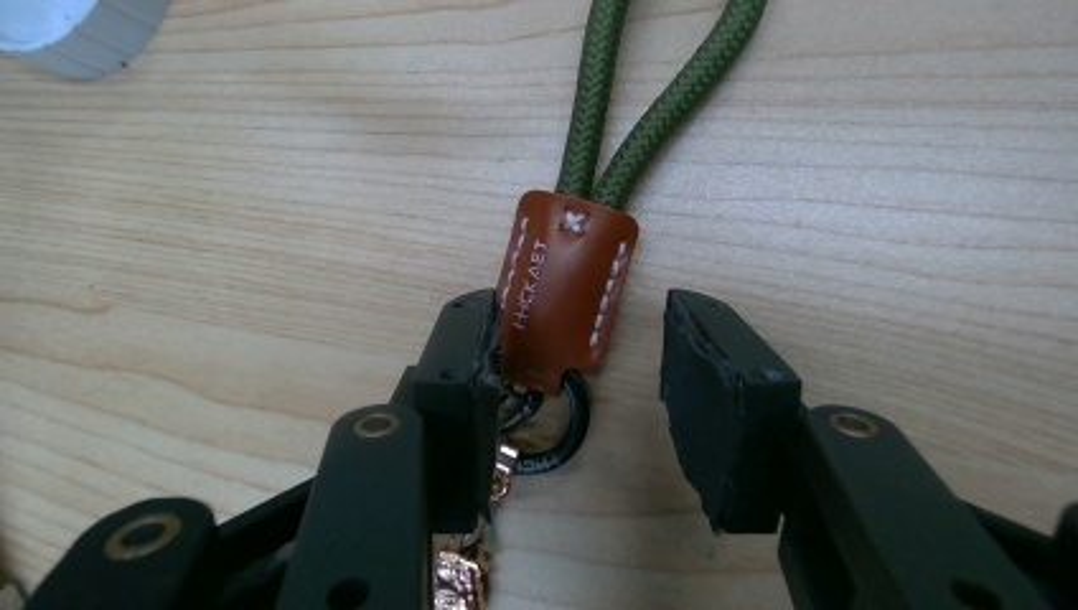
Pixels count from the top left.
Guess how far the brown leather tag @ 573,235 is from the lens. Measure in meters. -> around 0.106 m
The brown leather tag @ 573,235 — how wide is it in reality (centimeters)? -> around 2.3 cm
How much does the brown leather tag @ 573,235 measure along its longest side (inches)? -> around 1.5 in
